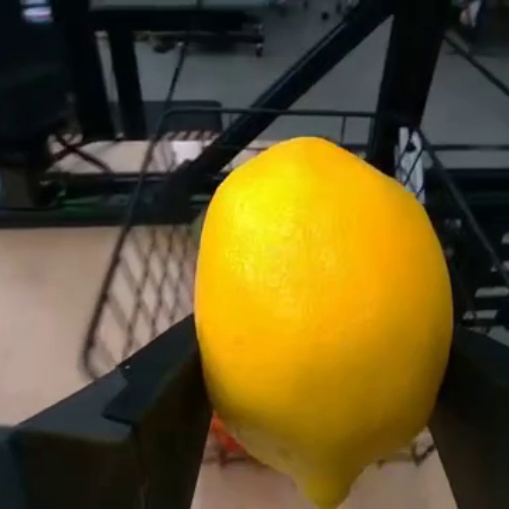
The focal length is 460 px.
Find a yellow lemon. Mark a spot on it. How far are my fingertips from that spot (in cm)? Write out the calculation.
Where the fingertips would meet: at (315, 339), depth ≈ 11.0 cm
Yellow lemon: at (321, 314), depth ≈ 7.0 cm
Forward = object depth − fingertip depth = 7.0 − 11.0 = -4.0 cm
Right of the fingertips ≈ -0.3 cm
Down from the fingertips ≈ -1.1 cm
Straight-line distance = √(forward² + right² + down²) = √((-4.0)² + (-0.3)² + (-1.1)²) = 4.2 cm
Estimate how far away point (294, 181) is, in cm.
7.9
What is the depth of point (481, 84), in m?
2.981
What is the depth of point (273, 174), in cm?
8.2
